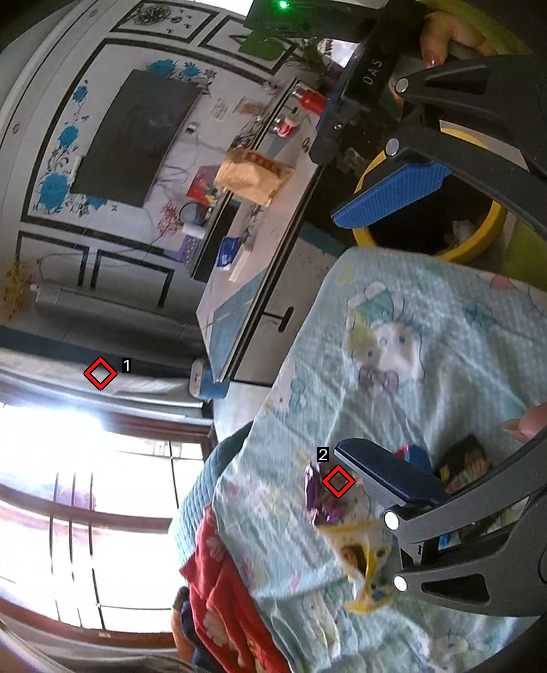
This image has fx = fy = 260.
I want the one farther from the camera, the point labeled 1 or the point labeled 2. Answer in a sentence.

The point labeled 1 is the more distant one.

